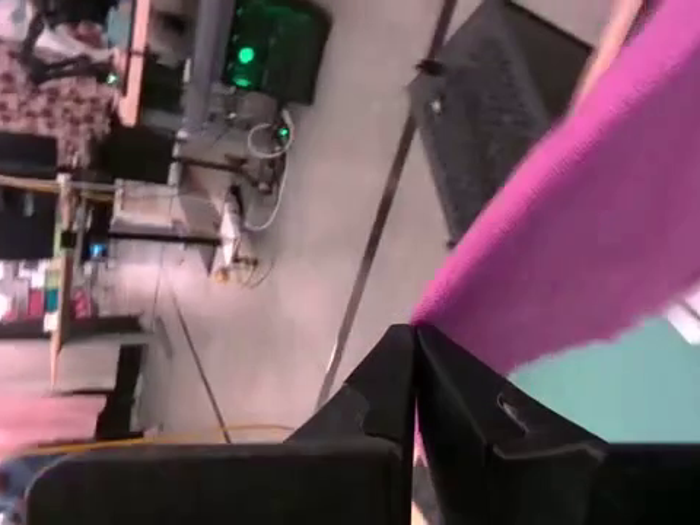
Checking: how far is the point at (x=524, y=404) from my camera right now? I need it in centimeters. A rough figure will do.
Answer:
7cm
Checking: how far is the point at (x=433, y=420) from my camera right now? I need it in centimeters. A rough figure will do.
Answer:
8cm
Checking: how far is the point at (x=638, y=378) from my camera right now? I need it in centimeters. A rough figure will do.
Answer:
28cm
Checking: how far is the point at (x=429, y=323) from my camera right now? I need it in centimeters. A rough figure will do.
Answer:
11cm
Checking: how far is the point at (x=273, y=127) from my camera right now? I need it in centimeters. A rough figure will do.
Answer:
257cm
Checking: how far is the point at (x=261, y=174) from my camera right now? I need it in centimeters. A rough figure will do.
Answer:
267cm
